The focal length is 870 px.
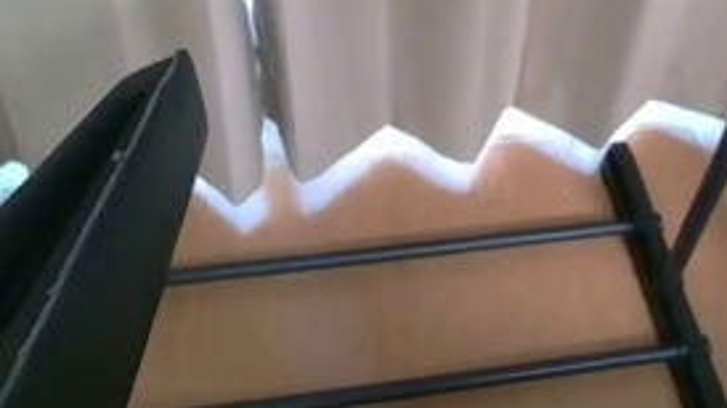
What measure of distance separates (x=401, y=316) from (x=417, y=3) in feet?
1.134

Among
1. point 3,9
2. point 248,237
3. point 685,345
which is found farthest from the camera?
point 248,237

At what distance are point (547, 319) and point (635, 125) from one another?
1.065 feet

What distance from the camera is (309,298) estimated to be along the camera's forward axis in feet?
3.282

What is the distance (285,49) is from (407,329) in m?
0.338

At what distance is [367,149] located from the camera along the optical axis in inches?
44.12

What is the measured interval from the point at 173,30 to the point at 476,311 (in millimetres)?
445

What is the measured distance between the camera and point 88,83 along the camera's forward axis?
91.3 centimetres

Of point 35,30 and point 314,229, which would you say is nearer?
point 35,30

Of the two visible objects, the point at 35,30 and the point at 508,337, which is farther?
the point at 508,337

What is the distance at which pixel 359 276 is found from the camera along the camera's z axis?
3.332 ft

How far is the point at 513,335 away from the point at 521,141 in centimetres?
28.4

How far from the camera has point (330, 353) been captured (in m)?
0.959

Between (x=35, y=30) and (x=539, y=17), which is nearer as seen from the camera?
(x=35, y=30)

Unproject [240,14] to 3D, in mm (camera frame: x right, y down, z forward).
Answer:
(-117, -183, 838)

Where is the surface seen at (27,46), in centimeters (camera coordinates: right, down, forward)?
(-30.7, -14.8, 82.8)

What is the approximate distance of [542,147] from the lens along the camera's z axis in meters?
1.125

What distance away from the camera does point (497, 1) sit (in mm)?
897

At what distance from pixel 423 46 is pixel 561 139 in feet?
0.895

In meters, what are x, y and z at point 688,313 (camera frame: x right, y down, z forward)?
(0.359, 0.122, 0.939)

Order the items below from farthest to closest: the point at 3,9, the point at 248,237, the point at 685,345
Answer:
1. the point at 248,237
2. the point at 685,345
3. the point at 3,9

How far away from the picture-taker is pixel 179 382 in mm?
946

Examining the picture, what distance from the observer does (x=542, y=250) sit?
40.62 inches
